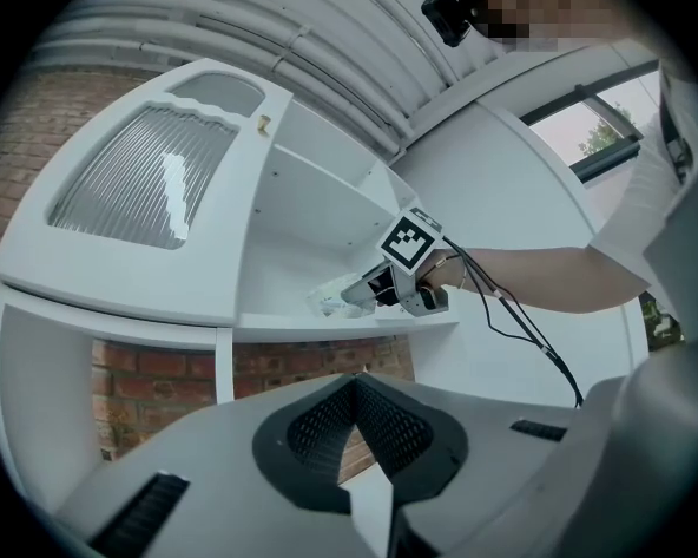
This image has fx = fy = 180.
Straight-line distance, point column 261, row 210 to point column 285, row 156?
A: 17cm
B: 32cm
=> A
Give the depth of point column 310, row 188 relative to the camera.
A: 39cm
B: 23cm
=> A
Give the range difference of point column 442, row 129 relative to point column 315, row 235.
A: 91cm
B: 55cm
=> B
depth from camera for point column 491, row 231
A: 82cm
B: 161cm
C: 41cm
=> A
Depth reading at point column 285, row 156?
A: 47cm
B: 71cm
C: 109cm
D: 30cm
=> D
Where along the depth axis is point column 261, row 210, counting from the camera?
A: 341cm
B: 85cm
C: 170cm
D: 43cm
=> D
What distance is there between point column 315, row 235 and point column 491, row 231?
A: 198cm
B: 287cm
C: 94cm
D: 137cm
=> C
